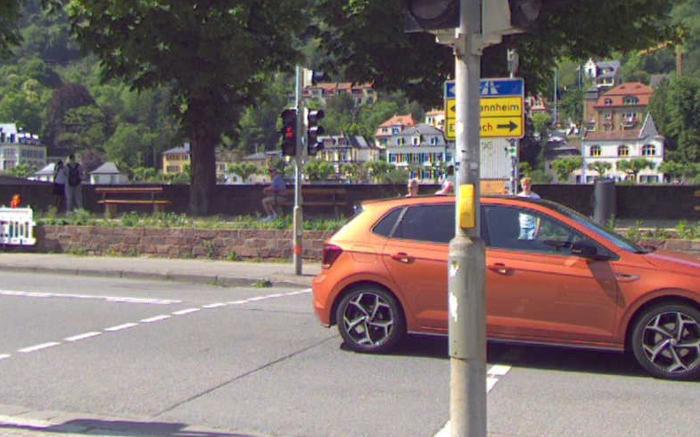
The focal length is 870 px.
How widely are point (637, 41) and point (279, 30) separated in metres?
11.9

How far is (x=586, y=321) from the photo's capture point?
748 centimetres

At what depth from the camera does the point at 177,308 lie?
1042 cm

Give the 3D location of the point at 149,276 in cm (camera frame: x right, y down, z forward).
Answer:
(-363, 99, 1551)

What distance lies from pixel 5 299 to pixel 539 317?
6.94 m

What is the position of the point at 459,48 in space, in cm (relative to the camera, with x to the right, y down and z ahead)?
(48, -73, 389)

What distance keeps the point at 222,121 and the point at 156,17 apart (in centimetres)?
399

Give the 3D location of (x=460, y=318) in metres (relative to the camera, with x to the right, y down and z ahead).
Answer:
(0.94, 0.84, 7.79)

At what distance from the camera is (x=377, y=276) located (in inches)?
314

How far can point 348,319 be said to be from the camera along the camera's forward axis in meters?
8.06

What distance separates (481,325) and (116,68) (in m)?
18.9

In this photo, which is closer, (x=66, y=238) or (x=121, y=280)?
(x=121, y=280)

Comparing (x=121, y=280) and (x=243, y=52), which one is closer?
(x=121, y=280)

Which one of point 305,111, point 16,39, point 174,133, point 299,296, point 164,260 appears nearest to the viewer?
point 299,296

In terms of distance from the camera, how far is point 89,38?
23.0 meters

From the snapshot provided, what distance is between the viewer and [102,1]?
66.4ft

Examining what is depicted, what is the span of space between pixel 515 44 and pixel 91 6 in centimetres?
1196

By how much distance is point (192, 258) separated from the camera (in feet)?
56.8

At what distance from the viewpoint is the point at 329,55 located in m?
22.5

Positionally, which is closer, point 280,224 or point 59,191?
point 280,224

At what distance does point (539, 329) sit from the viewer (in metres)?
7.61

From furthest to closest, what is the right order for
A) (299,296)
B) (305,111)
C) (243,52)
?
(243,52) → (305,111) → (299,296)

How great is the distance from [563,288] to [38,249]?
14530 mm
